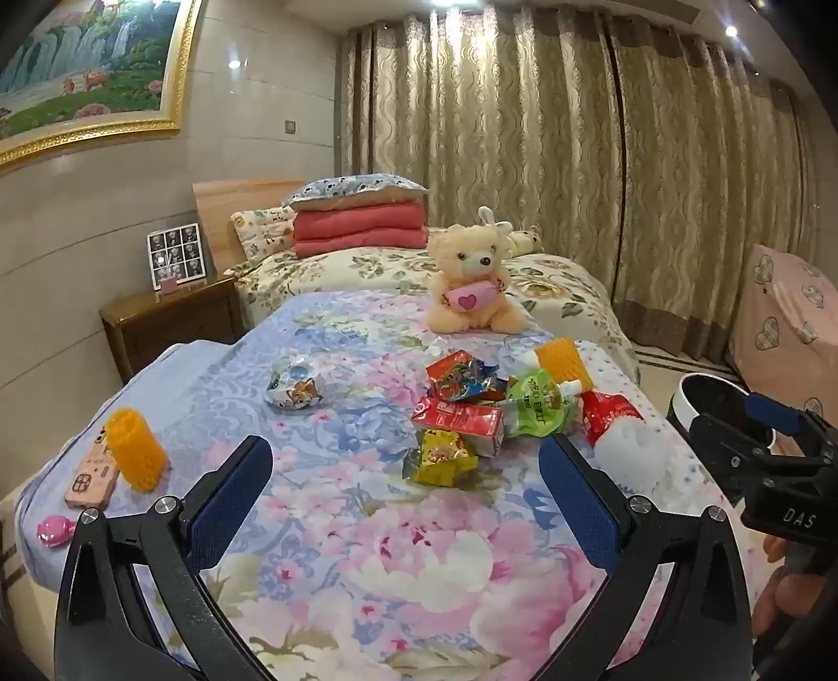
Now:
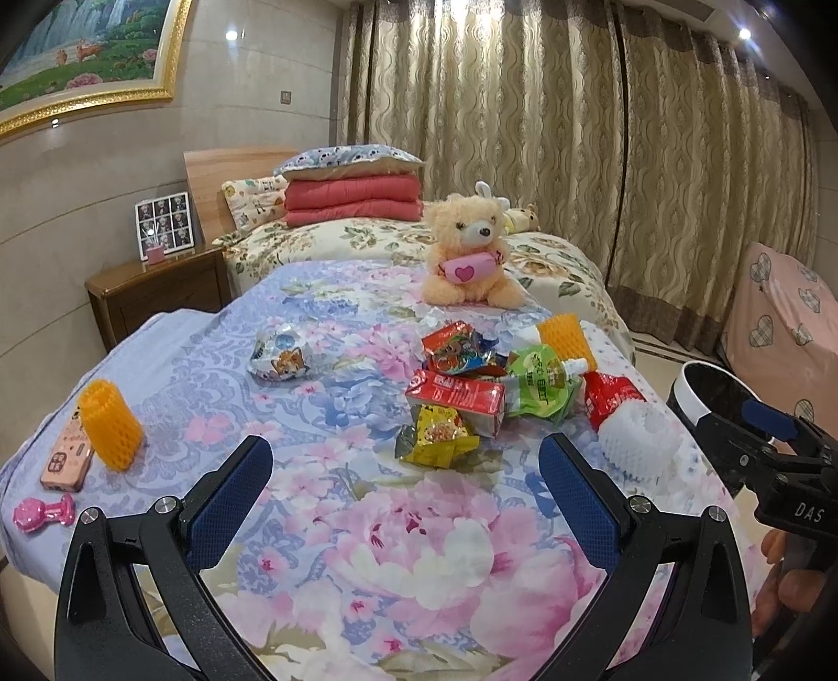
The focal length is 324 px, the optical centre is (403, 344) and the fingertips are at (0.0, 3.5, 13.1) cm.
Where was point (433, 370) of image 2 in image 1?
[437, 397]
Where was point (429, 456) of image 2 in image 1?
[433, 476]
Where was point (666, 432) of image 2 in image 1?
[661, 446]
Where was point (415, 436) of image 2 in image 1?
[420, 457]
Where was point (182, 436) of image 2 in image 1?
[204, 460]
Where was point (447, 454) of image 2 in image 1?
[449, 473]
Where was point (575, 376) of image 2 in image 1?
[571, 397]
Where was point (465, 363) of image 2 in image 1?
[466, 390]
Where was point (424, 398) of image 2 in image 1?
[428, 423]
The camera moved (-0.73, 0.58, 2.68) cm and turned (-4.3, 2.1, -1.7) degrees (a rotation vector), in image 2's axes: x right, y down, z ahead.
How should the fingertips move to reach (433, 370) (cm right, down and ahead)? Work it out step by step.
Same point in image 1: (437, 397)
Lens distortion: small
Corrected for the turn = (437, 397) rotated by (4.3, -2.1, 1.7) degrees = (424, 373)
Parallax in x = 424 − 433 = -9 px, too small to triangulate
Depth by eye ≈ 29.6 cm
Right of the camera = (x − centre x) × depth / focal length = (433 − 403) × 29.6 / 324 = 2.7 cm
Down from the camera = (y − centre y) × depth / focal length = (370 − 344) × 29.6 / 324 = 2.4 cm
From the fingertips = (right, down, depth) − fingertips = (2.7, 2.4, 29.6) − (0.0, 3.5, 13.1) = (2.7, -1.1, 16.5) cm
Between the fingers? no
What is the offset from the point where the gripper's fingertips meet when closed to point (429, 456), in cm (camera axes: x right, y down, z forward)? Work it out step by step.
Same point in image 1: (433, 476)
Lens distortion: too large to triangulate
Depth by eye ≈ 24.8 cm
Right of the camera ≈ 2.1 cm
Down from the camera ≈ 9.0 cm
From the fingertips = (right, down, depth) − fingertips = (2.1, 9.0, 24.8) − (0.0, 3.5, 13.1) = (2.1, 5.5, 11.7) cm
Between the fingers? no
